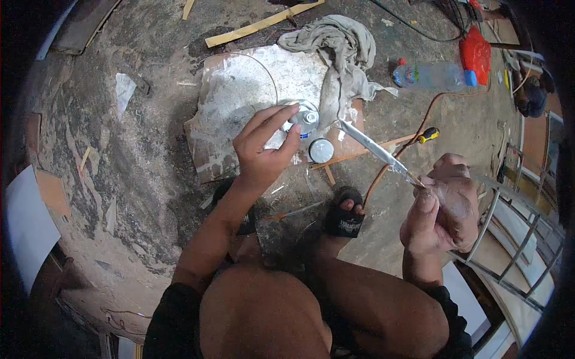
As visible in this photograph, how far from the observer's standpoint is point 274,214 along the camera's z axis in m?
0.478

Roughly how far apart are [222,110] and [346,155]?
311 mm

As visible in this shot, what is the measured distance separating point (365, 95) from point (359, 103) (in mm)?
40

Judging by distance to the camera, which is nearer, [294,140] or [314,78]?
[294,140]

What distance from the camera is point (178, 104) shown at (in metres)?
0.326

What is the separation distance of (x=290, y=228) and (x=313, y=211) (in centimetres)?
8.2

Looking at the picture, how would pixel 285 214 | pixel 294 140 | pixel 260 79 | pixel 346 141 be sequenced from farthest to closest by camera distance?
pixel 285 214
pixel 346 141
pixel 260 79
pixel 294 140

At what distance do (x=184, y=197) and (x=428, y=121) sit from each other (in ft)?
2.501

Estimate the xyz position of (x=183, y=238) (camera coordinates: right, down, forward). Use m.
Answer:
(-0.303, 0.154, 0.443)

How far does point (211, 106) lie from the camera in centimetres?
33.9

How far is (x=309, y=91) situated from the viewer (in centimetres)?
36.4

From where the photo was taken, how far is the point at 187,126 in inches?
13.64

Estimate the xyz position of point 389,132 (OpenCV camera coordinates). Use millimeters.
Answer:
(277, -143, 443)

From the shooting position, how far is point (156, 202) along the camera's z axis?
1.278 ft

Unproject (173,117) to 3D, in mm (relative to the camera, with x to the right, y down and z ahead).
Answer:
(-261, -149, 334)

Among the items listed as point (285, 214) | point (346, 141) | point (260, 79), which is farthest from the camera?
point (285, 214)

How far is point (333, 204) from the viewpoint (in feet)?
1.608

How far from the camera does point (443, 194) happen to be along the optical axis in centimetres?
9.7

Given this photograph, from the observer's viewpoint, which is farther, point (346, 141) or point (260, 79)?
point (346, 141)

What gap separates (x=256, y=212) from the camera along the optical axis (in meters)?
0.467

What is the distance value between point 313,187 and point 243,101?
269 mm

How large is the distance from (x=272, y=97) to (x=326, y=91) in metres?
0.115
